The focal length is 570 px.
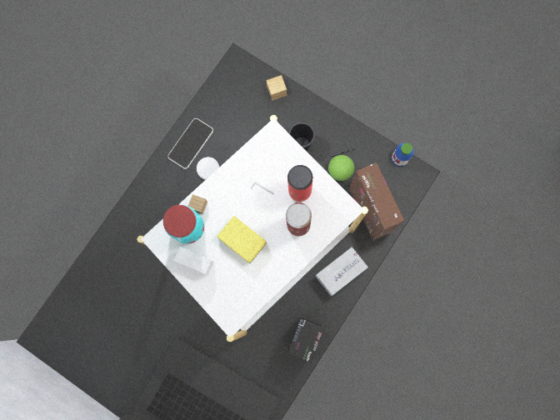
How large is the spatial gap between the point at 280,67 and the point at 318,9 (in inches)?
13.40

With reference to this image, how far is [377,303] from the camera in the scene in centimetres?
246.2

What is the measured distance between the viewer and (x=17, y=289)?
2.524 m

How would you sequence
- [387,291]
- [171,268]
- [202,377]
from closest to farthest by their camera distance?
[171,268]
[202,377]
[387,291]

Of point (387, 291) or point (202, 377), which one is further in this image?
point (387, 291)

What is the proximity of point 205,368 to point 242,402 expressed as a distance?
13.5cm

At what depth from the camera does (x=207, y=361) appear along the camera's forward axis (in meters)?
1.544

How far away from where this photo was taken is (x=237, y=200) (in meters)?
1.300

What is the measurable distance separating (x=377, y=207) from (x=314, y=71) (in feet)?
4.642

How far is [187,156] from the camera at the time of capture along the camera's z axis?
1.650m

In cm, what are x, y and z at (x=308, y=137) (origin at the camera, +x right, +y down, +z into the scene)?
(8.2, -20.7, 162.4)

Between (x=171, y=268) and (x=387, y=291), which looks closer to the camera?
(x=171, y=268)

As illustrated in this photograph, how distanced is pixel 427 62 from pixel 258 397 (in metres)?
1.794

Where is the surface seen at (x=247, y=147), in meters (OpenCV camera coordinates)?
(-0.074, -0.143, 1.321)

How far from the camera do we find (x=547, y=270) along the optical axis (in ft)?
8.081

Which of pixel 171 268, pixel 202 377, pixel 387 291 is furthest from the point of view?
pixel 387 291

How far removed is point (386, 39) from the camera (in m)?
2.673

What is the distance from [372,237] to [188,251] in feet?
1.877

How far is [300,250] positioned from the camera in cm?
127.5

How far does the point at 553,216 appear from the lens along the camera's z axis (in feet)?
8.212

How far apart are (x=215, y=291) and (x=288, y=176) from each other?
311 millimetres

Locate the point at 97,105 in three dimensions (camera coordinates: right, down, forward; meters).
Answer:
(-0.844, -0.485, 2.662)
